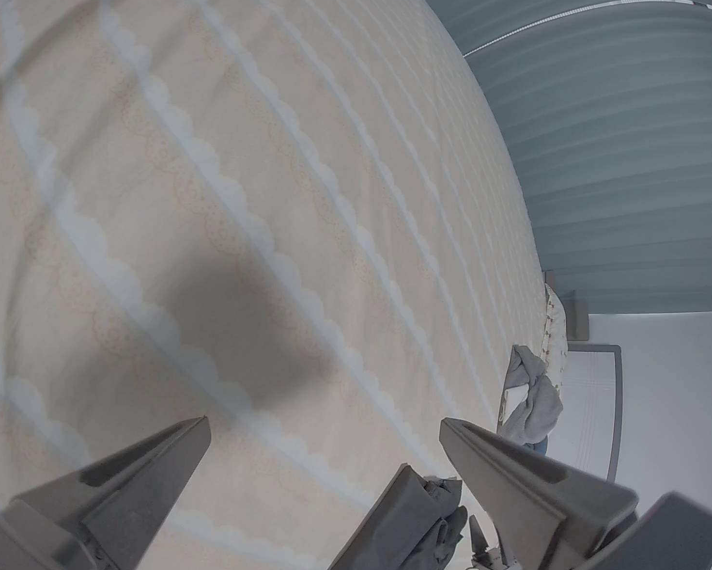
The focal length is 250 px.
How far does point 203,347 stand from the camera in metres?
0.114

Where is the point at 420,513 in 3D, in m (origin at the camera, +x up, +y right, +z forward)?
(-0.257, 0.083, 0.219)

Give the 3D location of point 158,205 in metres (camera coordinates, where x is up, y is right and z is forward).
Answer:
(0.043, -0.100, 0.102)

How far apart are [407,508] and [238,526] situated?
0.599ft

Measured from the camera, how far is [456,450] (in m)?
0.078

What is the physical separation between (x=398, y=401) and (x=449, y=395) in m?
0.114

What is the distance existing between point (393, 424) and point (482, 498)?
0.170 metres

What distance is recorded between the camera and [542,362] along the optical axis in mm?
557

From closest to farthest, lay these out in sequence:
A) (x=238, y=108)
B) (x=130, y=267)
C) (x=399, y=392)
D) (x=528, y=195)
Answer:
(x=130, y=267), (x=238, y=108), (x=399, y=392), (x=528, y=195)

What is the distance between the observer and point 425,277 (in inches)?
10.63

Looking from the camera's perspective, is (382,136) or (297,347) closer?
(297,347)

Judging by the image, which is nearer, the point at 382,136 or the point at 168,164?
the point at 168,164

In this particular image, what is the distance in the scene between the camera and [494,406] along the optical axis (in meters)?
0.451

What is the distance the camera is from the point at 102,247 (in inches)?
3.22

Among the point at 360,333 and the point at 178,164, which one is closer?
the point at 178,164

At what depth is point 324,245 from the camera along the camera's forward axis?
17.8 centimetres

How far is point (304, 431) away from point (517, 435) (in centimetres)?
53.7

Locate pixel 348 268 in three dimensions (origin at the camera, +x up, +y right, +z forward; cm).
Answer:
(1.2, -0.5, 19.3)

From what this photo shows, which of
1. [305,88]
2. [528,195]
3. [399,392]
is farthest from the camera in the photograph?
[528,195]

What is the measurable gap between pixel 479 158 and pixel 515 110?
0.895 m

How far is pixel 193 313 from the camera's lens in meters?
0.112

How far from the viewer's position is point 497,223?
20.85 inches

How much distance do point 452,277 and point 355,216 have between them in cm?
17.8
